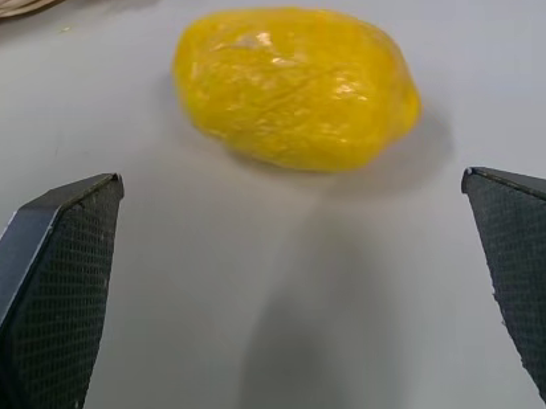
- Looking at this photo, what's the depth of pixel column 239, row 77?
- Pixel column 239, row 77 sits about 14.8 centimeters away.
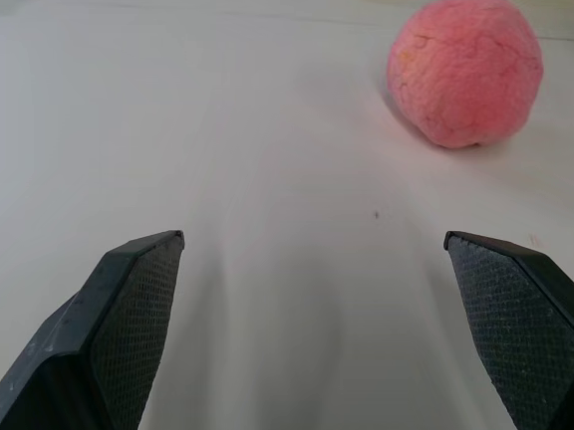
- Looking at this photo, what's the depth of pixel column 435, row 357?
- Pixel column 435, row 357 sits about 11.1 centimeters away.
